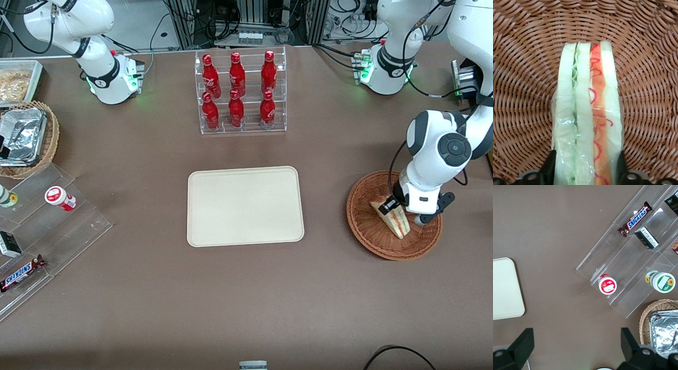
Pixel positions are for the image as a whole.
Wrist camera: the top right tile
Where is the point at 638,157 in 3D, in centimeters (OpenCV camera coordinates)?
(6.3, 7.7, 22.9)

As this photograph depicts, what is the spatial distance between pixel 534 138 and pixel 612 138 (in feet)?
0.392

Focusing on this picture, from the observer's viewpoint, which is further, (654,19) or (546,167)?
(654,19)

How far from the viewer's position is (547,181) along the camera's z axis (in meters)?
0.127

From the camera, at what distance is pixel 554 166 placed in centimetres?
14.1

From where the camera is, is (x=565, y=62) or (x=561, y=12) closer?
(x=565, y=62)

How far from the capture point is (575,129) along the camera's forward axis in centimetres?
15.0

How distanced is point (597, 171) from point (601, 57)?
3.74 inches

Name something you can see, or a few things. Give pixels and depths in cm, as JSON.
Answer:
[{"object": "sandwich", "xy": [586, 134], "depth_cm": 14.8}]

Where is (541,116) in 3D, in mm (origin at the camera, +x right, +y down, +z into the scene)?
(-50, 28, 231)

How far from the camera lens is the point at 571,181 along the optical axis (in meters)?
0.137

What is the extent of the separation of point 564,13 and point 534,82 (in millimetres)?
82

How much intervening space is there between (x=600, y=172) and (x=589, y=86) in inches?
2.64

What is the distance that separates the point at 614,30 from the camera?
0.211m

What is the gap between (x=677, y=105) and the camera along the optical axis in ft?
0.695

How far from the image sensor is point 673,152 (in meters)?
0.211

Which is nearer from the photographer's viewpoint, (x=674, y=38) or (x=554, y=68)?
(x=674, y=38)

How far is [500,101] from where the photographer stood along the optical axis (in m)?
0.231
